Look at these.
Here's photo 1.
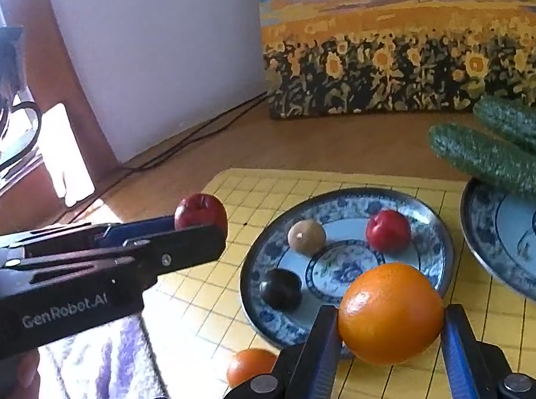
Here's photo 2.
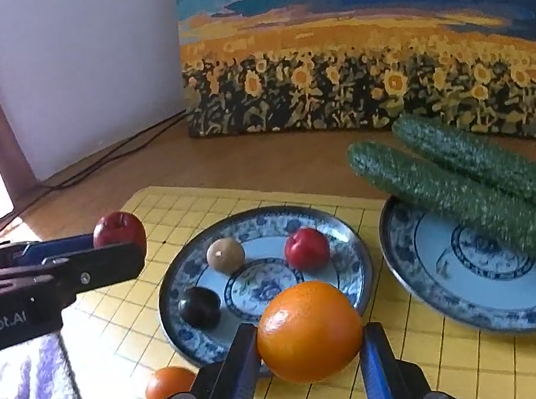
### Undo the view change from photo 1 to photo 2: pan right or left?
Left.

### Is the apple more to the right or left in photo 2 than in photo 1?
Left.

